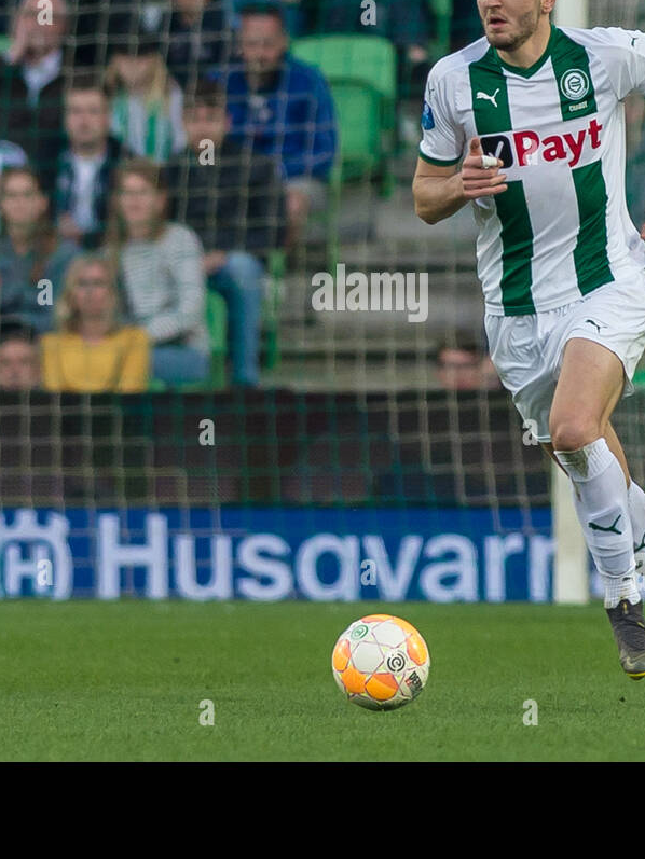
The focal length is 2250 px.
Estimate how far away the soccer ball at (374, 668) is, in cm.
613.7
